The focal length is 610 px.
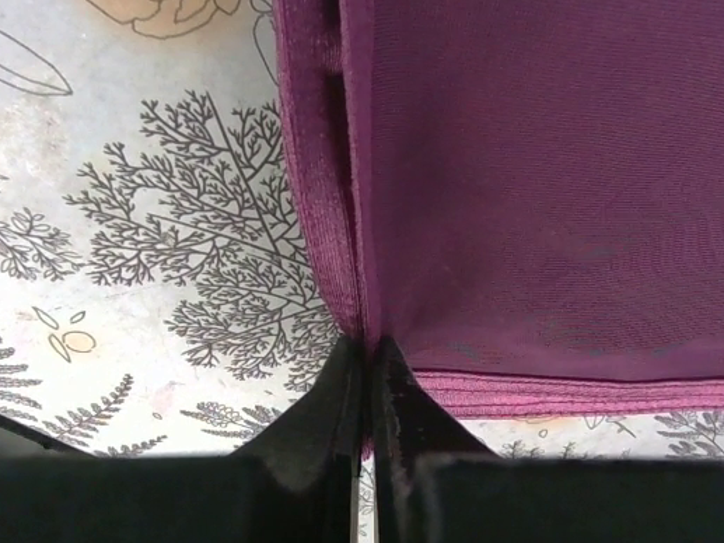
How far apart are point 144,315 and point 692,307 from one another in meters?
0.137

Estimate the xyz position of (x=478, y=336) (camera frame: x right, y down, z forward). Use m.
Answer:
(0.030, 0.017, 0.158)

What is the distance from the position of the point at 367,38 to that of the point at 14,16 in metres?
0.053

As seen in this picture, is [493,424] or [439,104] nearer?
[439,104]

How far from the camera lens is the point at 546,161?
0.121 metres

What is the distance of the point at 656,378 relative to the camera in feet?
0.579

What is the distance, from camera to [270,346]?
147 millimetres

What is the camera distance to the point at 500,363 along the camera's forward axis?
0.547 ft

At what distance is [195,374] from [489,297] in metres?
0.075

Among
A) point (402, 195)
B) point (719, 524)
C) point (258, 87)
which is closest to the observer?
point (719, 524)

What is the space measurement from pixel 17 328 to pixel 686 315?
0.165m

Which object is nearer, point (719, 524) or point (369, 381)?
point (719, 524)

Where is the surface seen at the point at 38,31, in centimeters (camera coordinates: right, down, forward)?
(-4.9, -3.6, 9.2)

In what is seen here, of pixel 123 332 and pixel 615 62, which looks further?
pixel 123 332

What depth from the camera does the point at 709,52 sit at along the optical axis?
10.7cm

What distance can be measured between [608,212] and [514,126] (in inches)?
1.34

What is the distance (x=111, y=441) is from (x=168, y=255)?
7.4 cm

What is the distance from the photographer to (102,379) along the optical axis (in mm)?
150

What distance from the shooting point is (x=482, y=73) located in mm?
106

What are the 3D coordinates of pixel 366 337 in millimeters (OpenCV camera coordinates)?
(1, 15, 136)

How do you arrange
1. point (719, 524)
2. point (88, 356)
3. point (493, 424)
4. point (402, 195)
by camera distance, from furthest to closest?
point (493, 424) > point (88, 356) > point (402, 195) > point (719, 524)

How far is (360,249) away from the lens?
0.121 metres

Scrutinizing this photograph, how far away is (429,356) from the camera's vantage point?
0.161 m
